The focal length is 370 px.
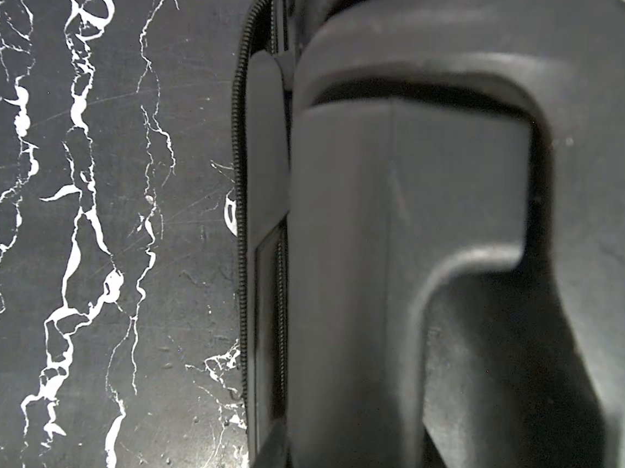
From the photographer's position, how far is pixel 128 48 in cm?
25.5

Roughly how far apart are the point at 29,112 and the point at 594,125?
305 millimetres

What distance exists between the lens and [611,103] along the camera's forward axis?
57 mm

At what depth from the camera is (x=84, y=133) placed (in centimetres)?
25.6

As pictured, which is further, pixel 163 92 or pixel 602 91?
pixel 163 92

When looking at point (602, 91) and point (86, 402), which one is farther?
point (86, 402)

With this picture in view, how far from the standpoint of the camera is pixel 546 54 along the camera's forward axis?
5.6 centimetres

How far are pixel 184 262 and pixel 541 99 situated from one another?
0.795 ft

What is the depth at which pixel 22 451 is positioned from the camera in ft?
0.864

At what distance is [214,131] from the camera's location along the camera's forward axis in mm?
259

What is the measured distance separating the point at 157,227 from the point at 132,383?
0.101 meters

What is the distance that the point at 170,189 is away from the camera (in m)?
0.260

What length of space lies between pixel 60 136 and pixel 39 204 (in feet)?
0.143

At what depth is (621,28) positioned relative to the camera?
5.5cm

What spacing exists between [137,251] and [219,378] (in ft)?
0.325

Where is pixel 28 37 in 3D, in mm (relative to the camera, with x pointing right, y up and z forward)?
(-178, 117, 253)

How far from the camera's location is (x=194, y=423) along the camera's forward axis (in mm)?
267

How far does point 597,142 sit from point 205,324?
25.1 centimetres

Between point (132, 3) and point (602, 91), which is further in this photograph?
point (132, 3)

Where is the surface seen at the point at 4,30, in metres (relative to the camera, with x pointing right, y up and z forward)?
(-0.191, 0.120, 0.252)

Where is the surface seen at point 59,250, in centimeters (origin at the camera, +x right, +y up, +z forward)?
(-16.3, -1.0, 25.9)
